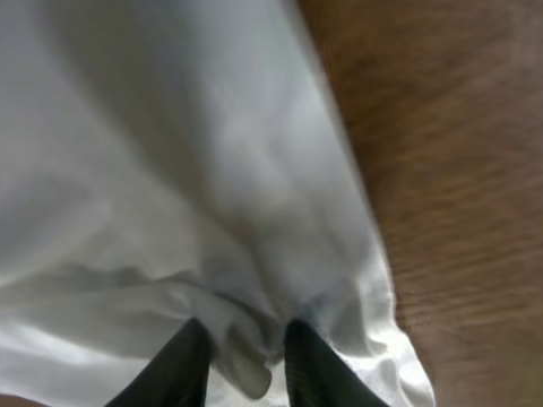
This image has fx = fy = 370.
(1) Find the distance between point (71,130) and the camera. Roughly is fine. Tell me briefly.
Solution: Approximately 7 cm.
(2) Which object has the greater depth, point (35,332) or point (117,98)? Tell me briefly.
Solution: Point (35,332), by depth.
(3) What's the range from the camera to point (353,34)? Roughly is fine. Tell me briefly.
Solution: 5 cm from the camera.
(4) Looking from the camera, how much further away is point (55,251) than point (385,292)? Roughly is fine. Tell me briefly.
Solution: Something like 2 cm.
(5) Please report the distance between the lens and point (50,327). Roughly is fine. Tell me briefly.
Solution: It's about 12 cm away.
(6) what's the real distance point (353,34) to point (117,98)
Roughly is fine. Tell me briefly.
Solution: That's roughly 4 cm.
